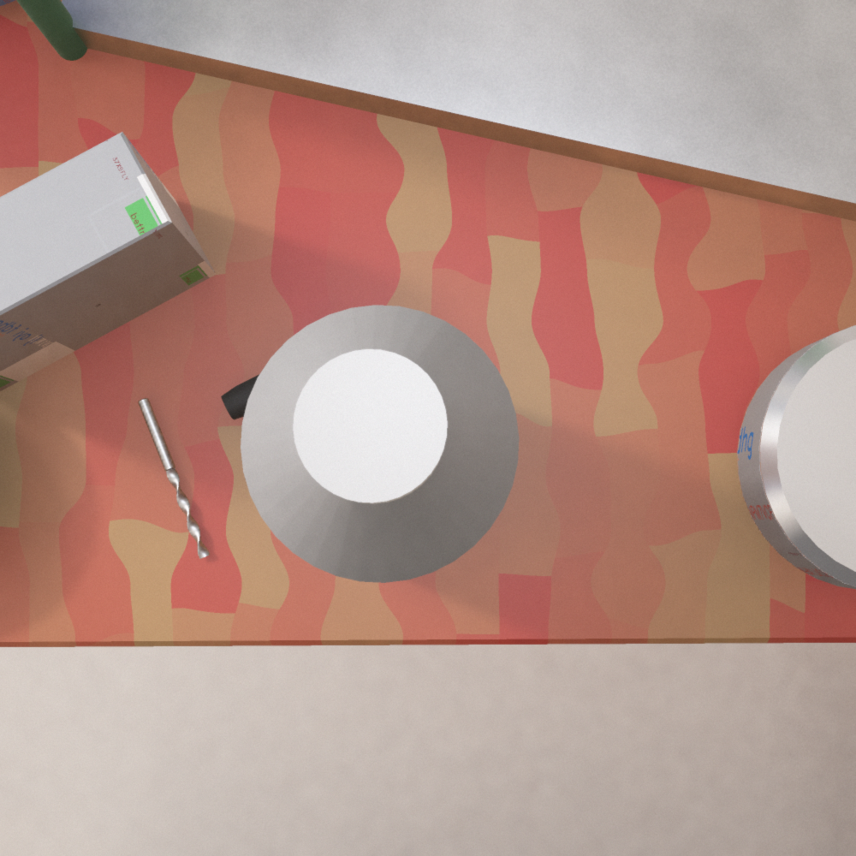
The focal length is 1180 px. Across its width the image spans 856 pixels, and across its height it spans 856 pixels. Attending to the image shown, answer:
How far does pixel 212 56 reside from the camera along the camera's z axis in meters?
0.388

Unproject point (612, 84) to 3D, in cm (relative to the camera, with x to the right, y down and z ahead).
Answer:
(6.0, -11.3, 38.8)

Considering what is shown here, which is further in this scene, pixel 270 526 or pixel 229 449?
pixel 229 449

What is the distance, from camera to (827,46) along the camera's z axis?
38.9 cm

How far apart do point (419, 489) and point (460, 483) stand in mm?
14

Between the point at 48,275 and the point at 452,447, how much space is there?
141 mm

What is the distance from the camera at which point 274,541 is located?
1.290 feet

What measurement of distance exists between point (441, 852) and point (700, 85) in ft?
2.879

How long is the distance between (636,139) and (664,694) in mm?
818

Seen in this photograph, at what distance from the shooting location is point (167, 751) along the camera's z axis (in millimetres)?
1106

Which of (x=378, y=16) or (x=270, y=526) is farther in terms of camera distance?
(x=378, y=16)

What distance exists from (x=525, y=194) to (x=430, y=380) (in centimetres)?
18.9

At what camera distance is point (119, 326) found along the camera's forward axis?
1.304 ft

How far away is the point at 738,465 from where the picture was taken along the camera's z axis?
0.390m

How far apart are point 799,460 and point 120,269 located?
21.1 centimetres

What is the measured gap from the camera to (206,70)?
401 mm

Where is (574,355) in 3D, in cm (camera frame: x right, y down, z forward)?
(4.9, -2.4, 39.8)

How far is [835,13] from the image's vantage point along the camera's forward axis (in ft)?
1.279

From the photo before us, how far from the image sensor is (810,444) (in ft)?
1.185

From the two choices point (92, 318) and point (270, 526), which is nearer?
point (270, 526)

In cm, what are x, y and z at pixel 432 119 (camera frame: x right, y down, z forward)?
(0.2, -10.4, 39.8)
